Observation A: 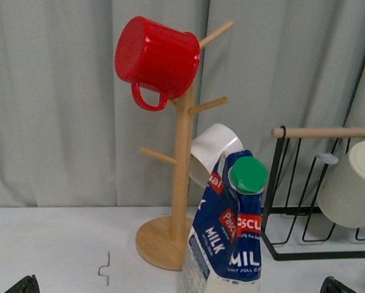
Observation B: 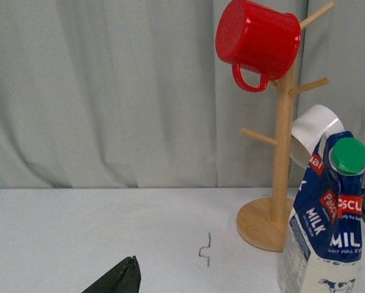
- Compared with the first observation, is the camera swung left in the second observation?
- Yes
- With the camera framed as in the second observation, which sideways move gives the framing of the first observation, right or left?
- Right
